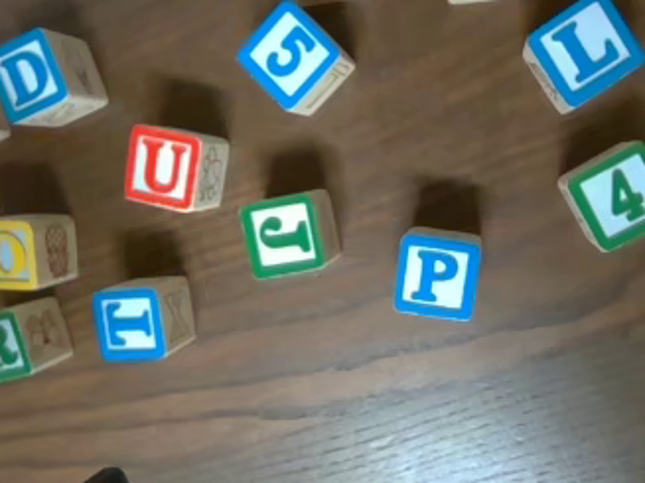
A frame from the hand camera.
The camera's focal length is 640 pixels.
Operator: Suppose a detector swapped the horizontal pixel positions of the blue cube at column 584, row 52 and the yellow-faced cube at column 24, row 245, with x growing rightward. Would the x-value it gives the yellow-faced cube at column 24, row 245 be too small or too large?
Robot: too large
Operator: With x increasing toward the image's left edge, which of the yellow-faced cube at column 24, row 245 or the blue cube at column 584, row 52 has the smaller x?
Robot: the blue cube
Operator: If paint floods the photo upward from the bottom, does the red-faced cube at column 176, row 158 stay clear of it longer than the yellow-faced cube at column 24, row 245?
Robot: yes
